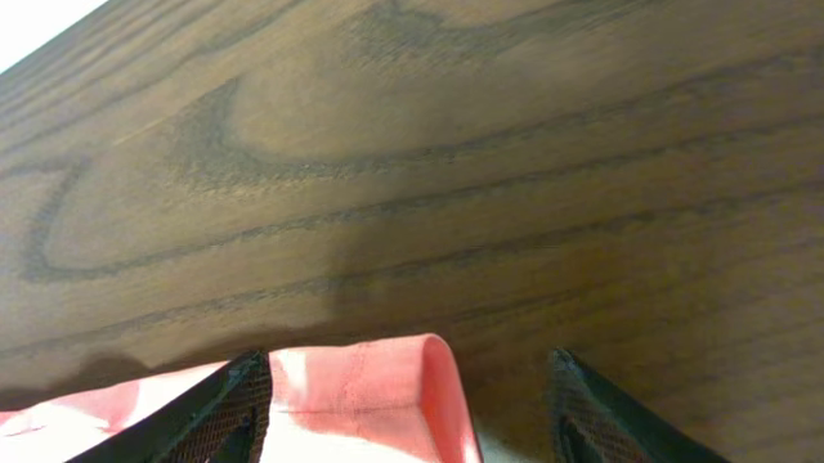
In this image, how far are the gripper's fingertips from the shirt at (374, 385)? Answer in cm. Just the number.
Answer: 1.0
